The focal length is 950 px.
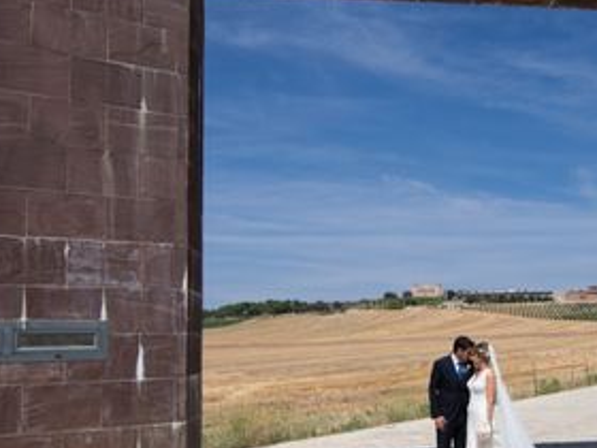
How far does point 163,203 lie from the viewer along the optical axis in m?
10.2

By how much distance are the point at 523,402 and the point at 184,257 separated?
57.1 ft

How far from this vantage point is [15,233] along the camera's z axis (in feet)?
30.5

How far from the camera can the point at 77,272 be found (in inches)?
378

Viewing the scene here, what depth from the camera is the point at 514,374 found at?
130 feet

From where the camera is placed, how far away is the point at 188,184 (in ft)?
34.4

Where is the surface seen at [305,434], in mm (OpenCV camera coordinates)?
(135, 4116, 18950)

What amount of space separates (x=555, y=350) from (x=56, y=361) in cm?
4853

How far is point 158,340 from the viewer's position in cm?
1001

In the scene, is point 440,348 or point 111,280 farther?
point 440,348

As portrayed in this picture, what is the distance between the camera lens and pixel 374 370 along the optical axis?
43.1 metres

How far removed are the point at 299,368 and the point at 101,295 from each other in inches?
1482

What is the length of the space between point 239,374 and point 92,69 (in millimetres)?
35639

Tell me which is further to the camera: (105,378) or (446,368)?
(446,368)

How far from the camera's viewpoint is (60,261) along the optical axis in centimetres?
953

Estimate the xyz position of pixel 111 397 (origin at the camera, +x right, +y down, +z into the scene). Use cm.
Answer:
(-189, 175, 969)

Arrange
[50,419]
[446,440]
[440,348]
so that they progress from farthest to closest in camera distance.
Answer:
[440,348], [446,440], [50,419]

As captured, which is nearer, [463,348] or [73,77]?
[73,77]

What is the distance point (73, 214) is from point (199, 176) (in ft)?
6.07

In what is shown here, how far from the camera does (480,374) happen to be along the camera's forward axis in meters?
12.0

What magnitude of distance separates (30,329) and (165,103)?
9.23 feet

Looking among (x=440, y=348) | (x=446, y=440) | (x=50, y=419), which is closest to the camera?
(x=50, y=419)

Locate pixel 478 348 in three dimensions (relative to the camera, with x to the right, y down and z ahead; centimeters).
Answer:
(229, 158, 1231)
